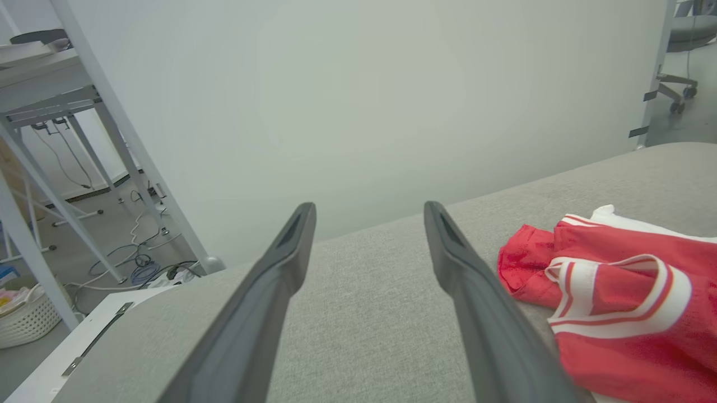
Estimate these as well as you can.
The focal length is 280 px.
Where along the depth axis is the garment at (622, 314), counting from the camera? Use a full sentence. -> The distance between the lens and the garment at (622, 314) is 18.2 cm.
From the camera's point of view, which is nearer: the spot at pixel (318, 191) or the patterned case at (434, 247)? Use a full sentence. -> I can't answer that: there isn't a patterned case in the photo.
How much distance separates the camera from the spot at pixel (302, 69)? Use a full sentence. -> In this image, the depth of the spot at pixel (302, 69) is roughly 51.8 cm.
